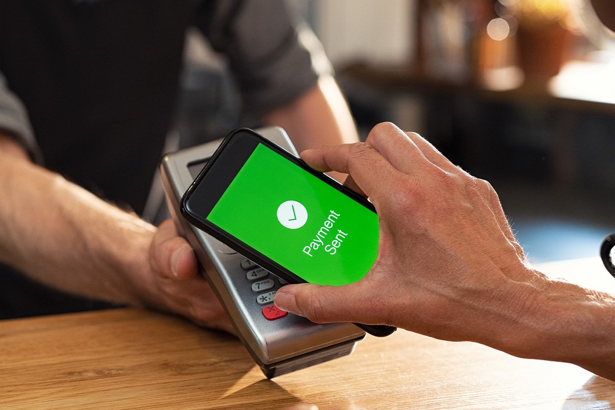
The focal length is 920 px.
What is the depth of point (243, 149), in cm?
56.3
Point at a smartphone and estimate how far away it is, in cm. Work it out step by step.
Position in the image: (283, 215)
Endpoints: (204, 167), (394, 327)
Apparent span = sqrt((394 - 204)**2 + (327 - 167)**2) = 248 px
Real span ~ 14.9 cm
Distance from the camera = focal length * real span / apparent span = 920 * 14.9 / 248 = 55.3 cm
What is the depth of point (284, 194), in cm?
55.4
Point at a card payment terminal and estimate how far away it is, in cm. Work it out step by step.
Position in the image: (252, 281)
Endpoints: (172, 154), (305, 366)
Apparent span = sqrt((305 - 172)**2 + (366 - 154)**2) = 250 px
Real span ~ 15.0 cm
Distance from the camera = focal length * real span / apparent span = 920 * 15.0 / 250 = 55.2 cm
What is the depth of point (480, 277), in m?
0.486
